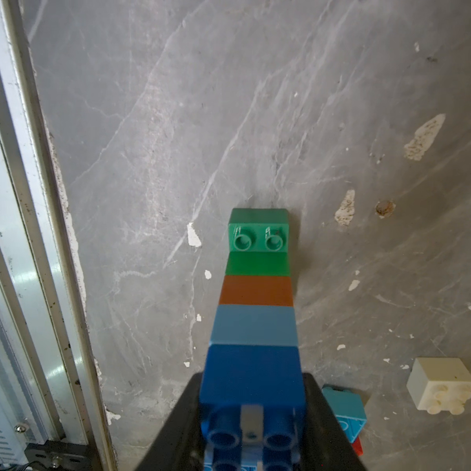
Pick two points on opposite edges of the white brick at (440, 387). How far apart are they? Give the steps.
Actual size ≈ 3.9 cm
Edges: (440, 357), (440, 411)
Size in the image = 411 − 357 = 54 px
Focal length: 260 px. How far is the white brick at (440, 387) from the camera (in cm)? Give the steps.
Distance = focal length × actual size ÷ size in the image = 260 × 3.9 ÷ 54 = 18.8 cm
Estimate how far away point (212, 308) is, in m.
0.179
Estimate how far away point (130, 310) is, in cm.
18.5
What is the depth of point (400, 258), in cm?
15.2
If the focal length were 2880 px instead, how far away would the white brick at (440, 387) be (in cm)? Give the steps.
Distance = focal length × actual size ÷ size in the image = 2880 × 3.9 ÷ 54 = 208.0 cm
